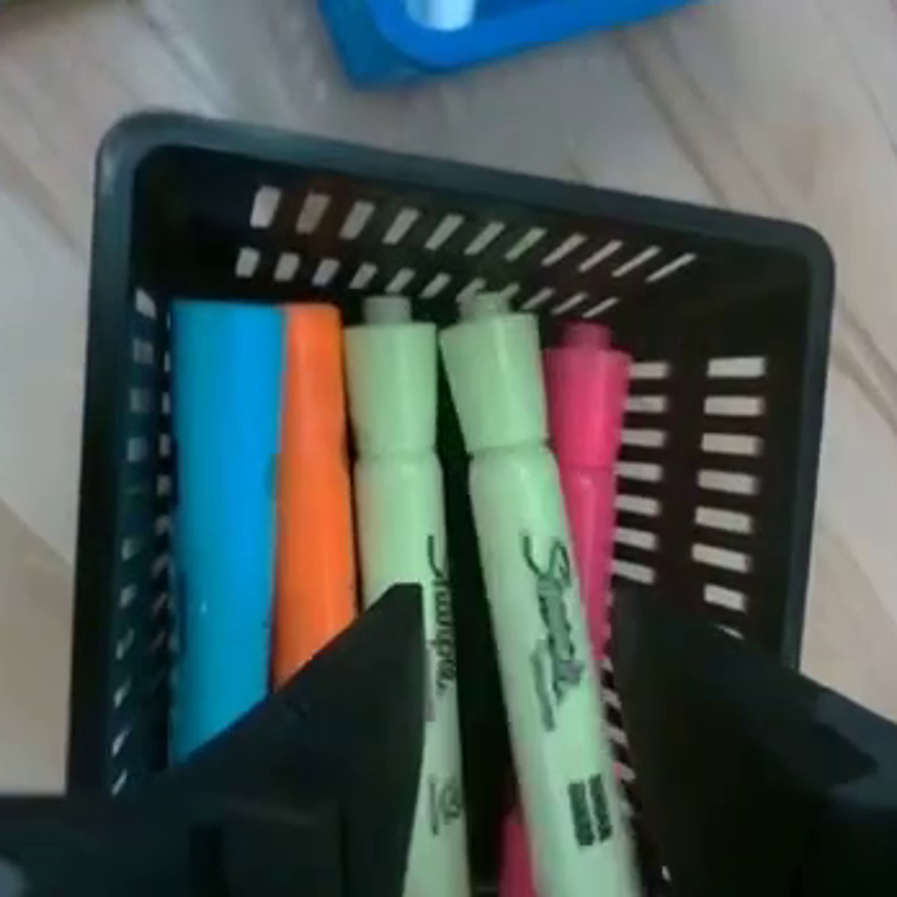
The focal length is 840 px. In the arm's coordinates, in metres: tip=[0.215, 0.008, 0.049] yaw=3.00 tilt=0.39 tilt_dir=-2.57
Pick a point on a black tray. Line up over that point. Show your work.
Black tray: pixel (150, 387)
Where the gripper would land: (426, 547)
Gap right in the picture ≈ -0.047 m
Gap up in the picture ≈ 0.029 m
Picture right, in the arm's axes = (cos(yaw), sin(yaw)) = (cos(3.00), sin(3.00)) = (-0.990, 0.141)
Picture up, in the arm's axes = (-sin(yaw), cos(yaw)) = (-0.141, -0.990)
Move = gap right × picture right + gap up × picture up = -0.047 × (-0.990, 0.141) + 0.029 × (-0.141, -0.990) = (0.042, -0.035) m
New position = tip + move = (0.215, 0.008) + (0.042, -0.035) = (0.257, -0.027) m
Length of the move = √(0.042² + (-0.035)²) = 0.055 m
Already lined up (within 0.02 m)? 0.055 ≥ 0.02, so no
